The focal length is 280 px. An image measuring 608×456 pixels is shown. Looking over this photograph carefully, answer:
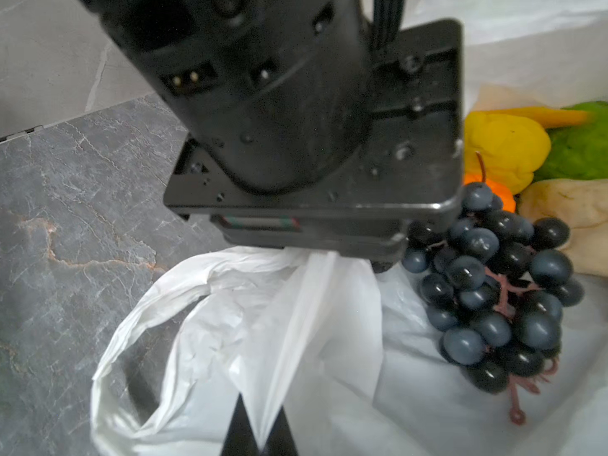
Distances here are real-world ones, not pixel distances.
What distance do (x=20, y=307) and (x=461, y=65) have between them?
27.4 cm

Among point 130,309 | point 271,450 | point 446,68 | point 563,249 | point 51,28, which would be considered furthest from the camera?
point 51,28

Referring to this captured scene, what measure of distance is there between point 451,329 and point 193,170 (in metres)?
0.179

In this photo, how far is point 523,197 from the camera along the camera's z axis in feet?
0.931

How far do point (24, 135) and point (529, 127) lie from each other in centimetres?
48.7

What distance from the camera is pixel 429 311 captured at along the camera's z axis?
207 mm

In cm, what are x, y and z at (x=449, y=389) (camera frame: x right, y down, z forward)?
(8.6, 9.1, 18.4)

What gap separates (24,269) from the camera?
0.186 meters

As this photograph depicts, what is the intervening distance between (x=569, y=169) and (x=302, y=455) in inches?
11.35

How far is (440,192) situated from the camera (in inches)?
2.93

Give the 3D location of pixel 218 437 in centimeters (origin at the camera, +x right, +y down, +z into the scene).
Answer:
(-4.6, 10.5, 14.4)

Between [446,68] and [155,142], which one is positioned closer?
[446,68]

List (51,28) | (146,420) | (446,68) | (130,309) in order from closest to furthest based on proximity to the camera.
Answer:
1. (446,68)
2. (146,420)
3. (130,309)
4. (51,28)

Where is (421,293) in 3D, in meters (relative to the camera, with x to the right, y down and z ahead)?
(0.080, 0.044, 0.213)

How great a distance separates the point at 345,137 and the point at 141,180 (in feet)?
0.794

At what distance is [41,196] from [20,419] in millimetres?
178

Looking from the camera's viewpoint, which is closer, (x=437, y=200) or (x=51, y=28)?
(x=437, y=200)

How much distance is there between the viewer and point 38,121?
326 mm

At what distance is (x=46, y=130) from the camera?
279mm

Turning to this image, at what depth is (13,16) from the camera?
0.269 metres

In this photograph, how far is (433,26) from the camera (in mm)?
95

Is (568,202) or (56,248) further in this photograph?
(568,202)

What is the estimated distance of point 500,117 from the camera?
0.842 feet
